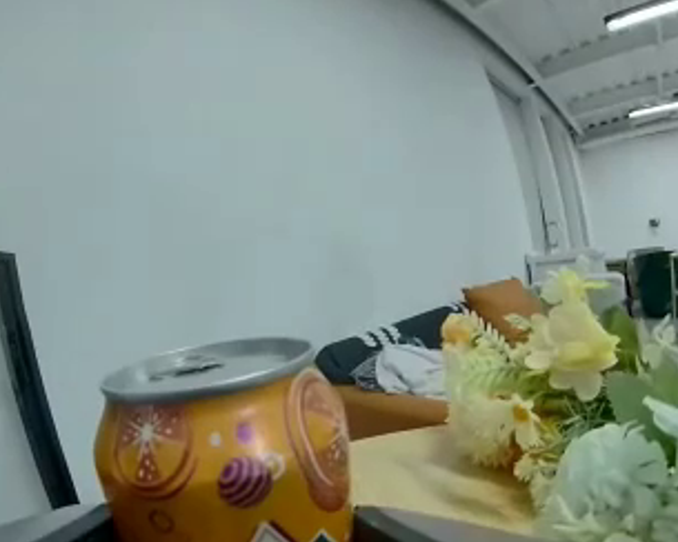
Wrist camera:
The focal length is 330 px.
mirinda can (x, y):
x=227, y=514
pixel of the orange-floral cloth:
not in frame
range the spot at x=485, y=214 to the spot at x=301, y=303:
152.9 cm
